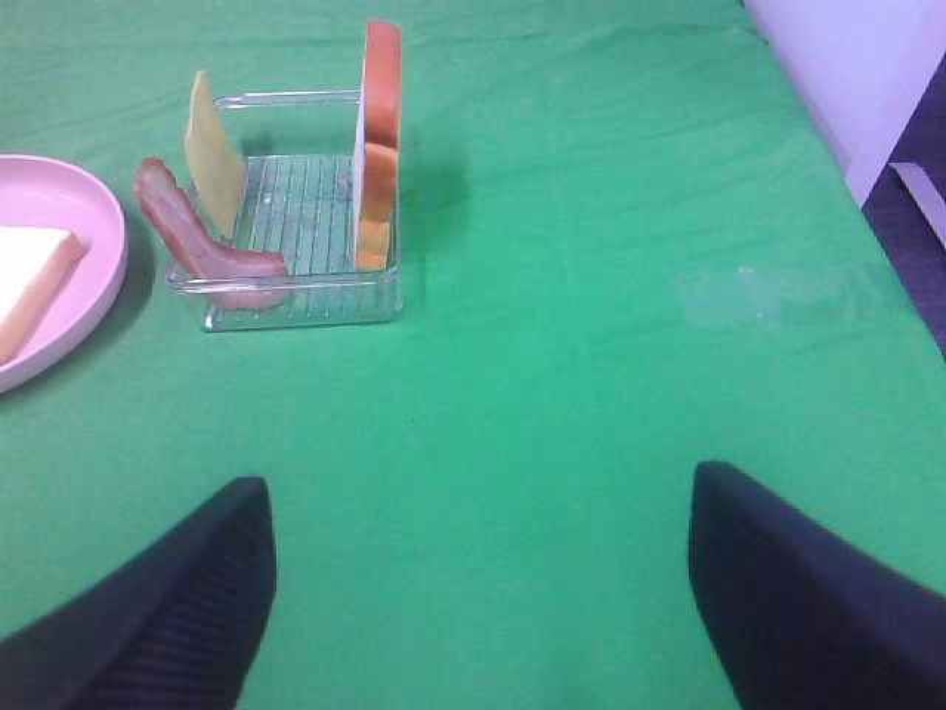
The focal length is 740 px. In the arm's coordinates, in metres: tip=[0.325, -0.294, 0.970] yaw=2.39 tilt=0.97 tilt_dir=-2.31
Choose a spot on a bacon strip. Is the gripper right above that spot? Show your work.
Bacon strip: pixel (166, 203)
Going straight down, the gripper lands: below the picture
Offset right in the picture ≈ -0.172 m
Offset up in the picture ≈ 0.263 m
Picture right, in the arm's axes = (cos(yaw), sin(yaw)) = (cos(2.39), sin(2.39)) = (-0.731, 0.683)
Picture up, in the arm's axes = (-sin(yaw), cos(yaw)) = (-0.683, -0.731)
Move = offset right · picture right + offset up · picture up = -0.172 · (-0.731, 0.683) + 0.263 · (-0.683, -0.731) = (-0.054, -0.310) m
New position = tip + move = (0.325, -0.294) + (-0.054, -0.310) = (0.271, -0.604) m
Distance to move = √((-0.054)² + (-0.310)²) = 0.315 m
Lined up (within 0.02 m)? 0.315 ≥ 0.02, so no
